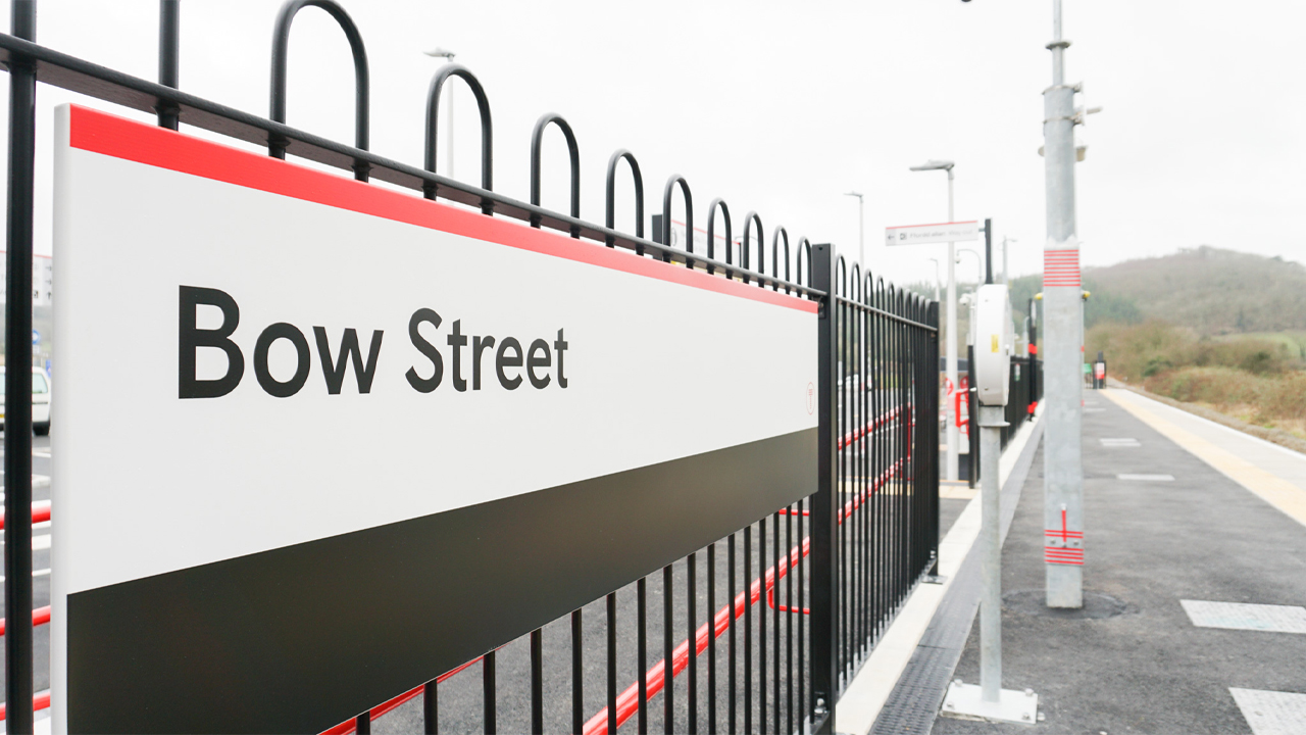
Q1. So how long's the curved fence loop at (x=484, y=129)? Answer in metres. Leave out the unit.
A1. 0.20

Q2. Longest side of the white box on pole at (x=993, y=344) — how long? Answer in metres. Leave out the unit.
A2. 0.41

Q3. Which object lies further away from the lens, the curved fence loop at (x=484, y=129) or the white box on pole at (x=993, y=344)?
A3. white box on pole

